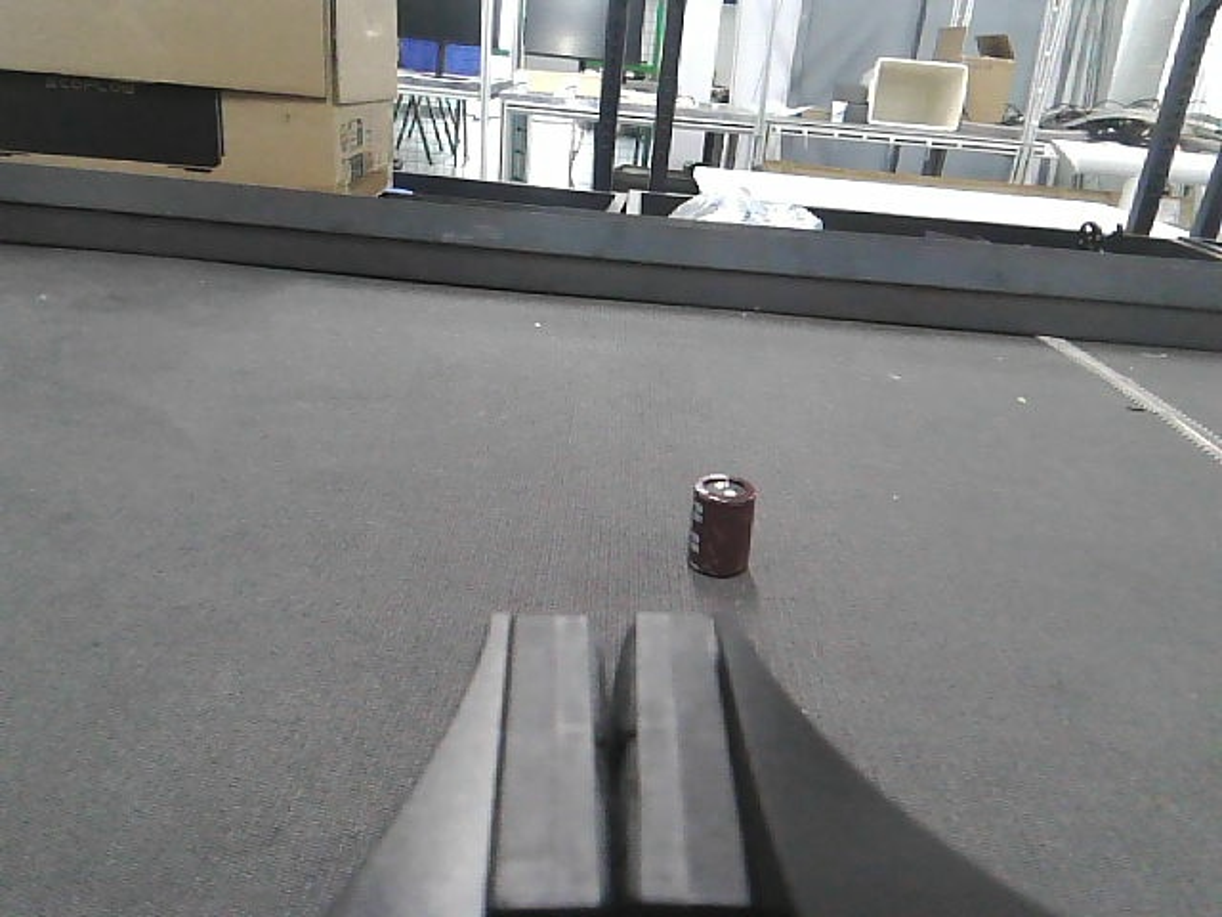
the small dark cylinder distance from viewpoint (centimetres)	44.2
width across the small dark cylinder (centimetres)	2.9
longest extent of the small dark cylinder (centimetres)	4.8
